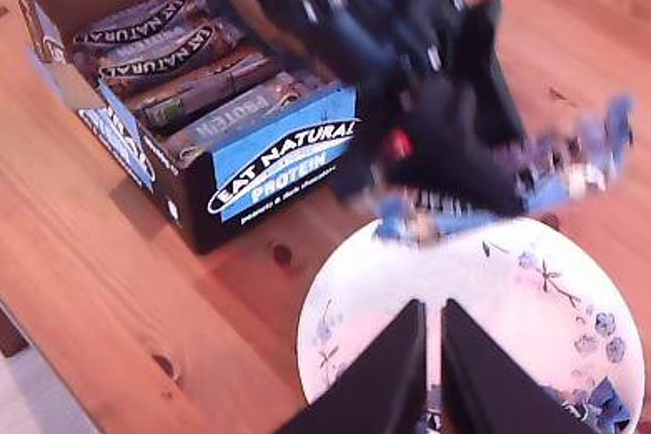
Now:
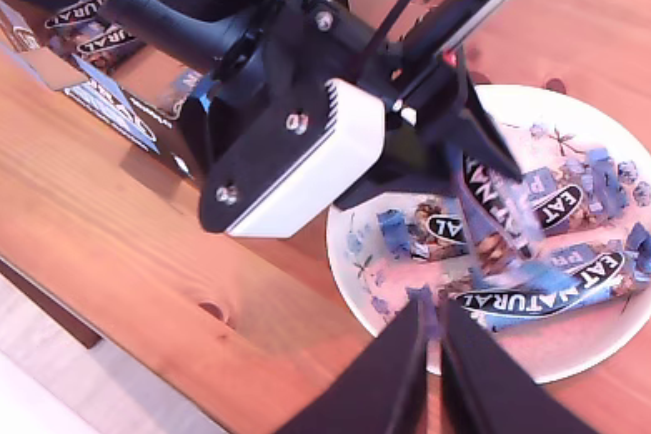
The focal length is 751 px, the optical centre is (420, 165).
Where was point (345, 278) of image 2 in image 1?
[307, 363]
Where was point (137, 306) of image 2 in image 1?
[88, 342]
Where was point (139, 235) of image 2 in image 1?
[109, 269]
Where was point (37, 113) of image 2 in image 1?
[41, 122]
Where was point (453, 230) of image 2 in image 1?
hidden
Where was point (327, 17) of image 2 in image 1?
moved
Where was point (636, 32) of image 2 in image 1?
[636, 188]
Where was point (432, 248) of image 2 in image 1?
hidden
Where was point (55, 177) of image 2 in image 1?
[42, 189]
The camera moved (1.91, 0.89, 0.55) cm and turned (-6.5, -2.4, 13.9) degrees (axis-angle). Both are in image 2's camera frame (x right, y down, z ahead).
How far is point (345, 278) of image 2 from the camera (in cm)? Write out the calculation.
In image 1: (307, 363)
Lens distortion: small
Without the rotation = (307, 363) rotated by (6.5, 2.4, -13.9) degrees = (380, 291)
Disparity in x = 380 − 345 = 35 px
Pixels from centre = 380 − 420 = -40 px
Depth = (focal length × move right − pixels from centre × move ahead) / disparity = (751 × 1.91 − (-40) × 0.55) / 35 = (1434.41 − (-22)) / 35 = 1456.41 / 35 = 41.6 cm
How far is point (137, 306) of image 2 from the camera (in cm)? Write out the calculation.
In image 1: (88, 342)
Lens distortion: small
Without the rotation = (88, 342) rotated by (6.5, 2.4, -13.9) degrees = (172, 320)
Disparity in x = 172 − 137 = 35 px
Pixels from centre = 172 − 420 = -248 px
Depth = (focal length × move right − pixels from centre × move ahead) / disparity = (751 × 1.91 − (-248) × 0.55) / 35 = (1434.41 − (-136.4)) / 35 = 1570.81 / 35 = 44.9 cm
